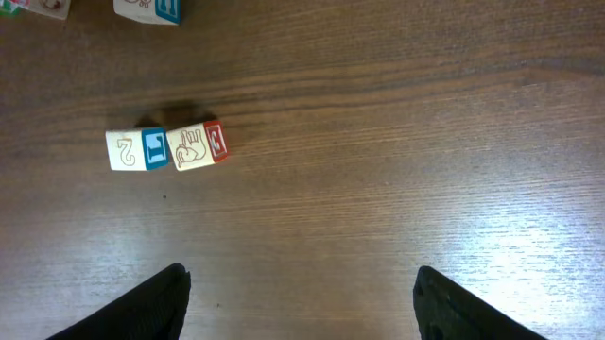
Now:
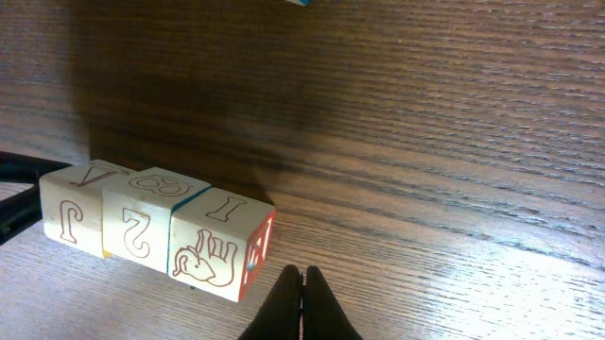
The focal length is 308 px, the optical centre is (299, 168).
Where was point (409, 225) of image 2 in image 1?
[260, 115]
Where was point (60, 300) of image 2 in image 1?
[87, 245]
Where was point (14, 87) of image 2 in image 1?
[40, 110]
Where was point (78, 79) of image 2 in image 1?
[77, 94]
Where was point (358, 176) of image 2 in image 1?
[228, 98]
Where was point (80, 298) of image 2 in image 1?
[100, 237]
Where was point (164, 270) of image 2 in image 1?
[141, 167]
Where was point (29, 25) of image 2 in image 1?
[46, 72]
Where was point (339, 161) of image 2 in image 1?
[218, 94]
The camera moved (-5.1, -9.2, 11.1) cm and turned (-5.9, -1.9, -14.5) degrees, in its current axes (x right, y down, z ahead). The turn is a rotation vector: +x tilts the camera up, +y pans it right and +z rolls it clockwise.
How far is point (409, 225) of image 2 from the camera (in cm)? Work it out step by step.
Match in image 1: (260, 115)
Lens distortion: small
Corrected for the turn = (260, 115) rotated by (5.9, 1.9, 14.5) degrees = (288, 75)
Disparity in y = 75 - 225 = -150 px
Pixels from centre = 75 - 168 = -93 px
Depth = (focal length * move down - pixels from centre * move ahead) / disparity = (308 * (-9.2) - (-93) * 11.1) / (-150) = (-2833.6 - (-1032.3)) / (-150) = -1801.3 / (-150) = 12.0 cm
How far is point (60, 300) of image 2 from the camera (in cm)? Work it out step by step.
Match in image 1: (87, 245)
Lens distortion: small
Corrected for the turn = (87, 245) rotated by (5.9, 1.9, 14.5) degrees = (96, 159)
Disparity in y = 159 - 300 = -141 px
Pixels from centre = 159 - 168 = -9 px
Depth = (focal length * move down - pixels from centre * move ahead) / disparity = (308 * (-9.2) - (-9) * 11.1) / (-141) = (-2833.6 - (-99.9)) / (-141) = -2733.7 / (-141) = 19.4 cm
